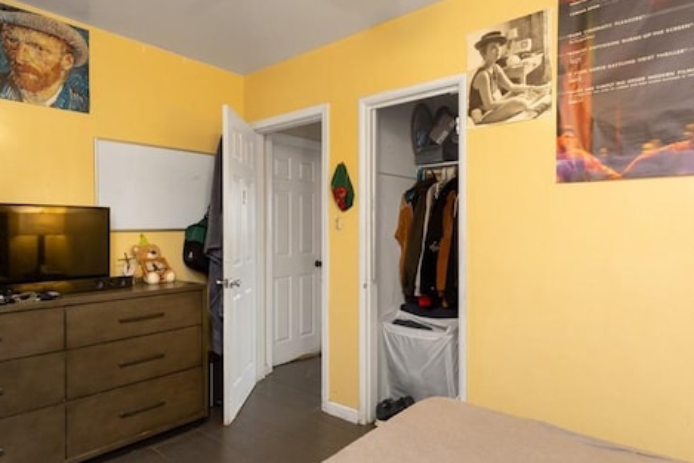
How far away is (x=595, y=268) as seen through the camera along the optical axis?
2027 mm

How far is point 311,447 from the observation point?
2433mm

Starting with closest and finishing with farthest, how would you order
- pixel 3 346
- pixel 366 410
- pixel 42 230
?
pixel 3 346 → pixel 42 230 → pixel 366 410

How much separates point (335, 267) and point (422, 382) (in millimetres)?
934

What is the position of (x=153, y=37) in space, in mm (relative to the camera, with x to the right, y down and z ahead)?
(-1258, -1243, 2853)

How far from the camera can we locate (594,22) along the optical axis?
2060mm

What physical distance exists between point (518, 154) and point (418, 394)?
161 centimetres

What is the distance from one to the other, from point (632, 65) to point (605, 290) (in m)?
0.94

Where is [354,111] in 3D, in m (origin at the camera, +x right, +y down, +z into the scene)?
(0.04, -0.75, 2.87)

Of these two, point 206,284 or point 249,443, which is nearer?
point 249,443

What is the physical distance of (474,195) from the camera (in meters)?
2.39

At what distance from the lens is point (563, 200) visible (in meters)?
2.12

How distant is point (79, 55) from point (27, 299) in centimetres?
152

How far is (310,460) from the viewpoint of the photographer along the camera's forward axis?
2.29 meters

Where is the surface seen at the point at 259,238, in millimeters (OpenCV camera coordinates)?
(-734, 69, 3630)

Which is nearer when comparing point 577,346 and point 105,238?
point 577,346

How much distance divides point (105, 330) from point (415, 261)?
1972mm

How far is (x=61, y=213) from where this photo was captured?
2298 millimetres

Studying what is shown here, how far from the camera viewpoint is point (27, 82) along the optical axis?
239 centimetres

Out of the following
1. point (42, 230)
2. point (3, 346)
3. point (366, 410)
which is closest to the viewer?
point (3, 346)

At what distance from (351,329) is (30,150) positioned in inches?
85.2

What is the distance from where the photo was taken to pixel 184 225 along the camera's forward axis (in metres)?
3.12

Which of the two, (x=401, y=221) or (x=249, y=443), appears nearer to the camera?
(x=249, y=443)
